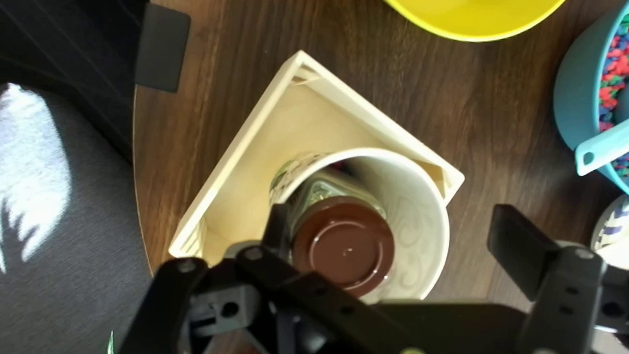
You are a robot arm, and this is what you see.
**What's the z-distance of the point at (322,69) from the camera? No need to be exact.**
21 cm

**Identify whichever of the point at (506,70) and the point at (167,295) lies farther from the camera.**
the point at (506,70)

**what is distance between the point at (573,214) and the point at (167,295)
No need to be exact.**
38 cm

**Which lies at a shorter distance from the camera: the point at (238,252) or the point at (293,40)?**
the point at (238,252)

